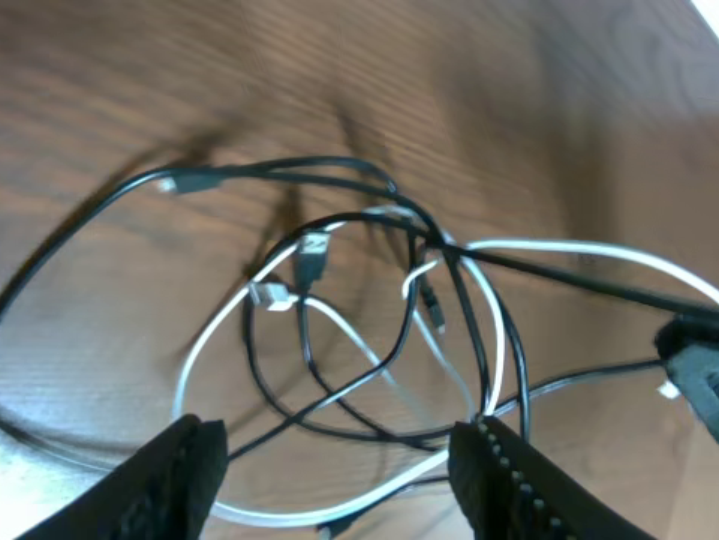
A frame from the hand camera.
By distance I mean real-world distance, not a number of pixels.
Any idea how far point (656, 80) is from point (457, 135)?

About 335 mm

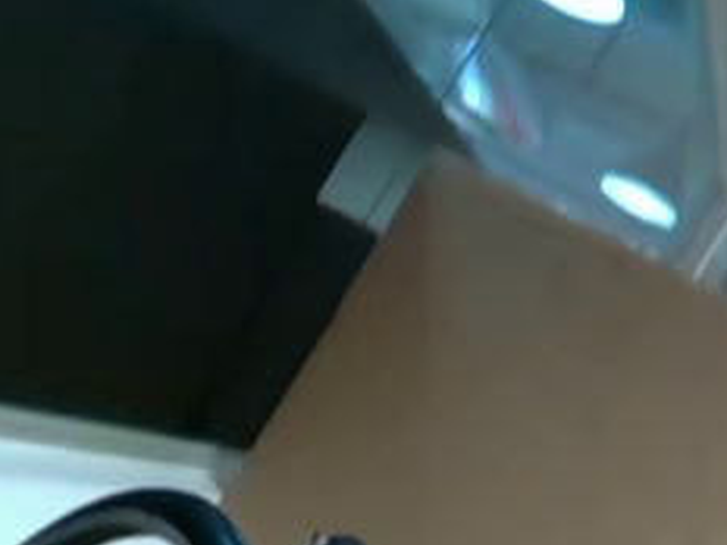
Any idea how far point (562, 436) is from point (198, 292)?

About 349 mm

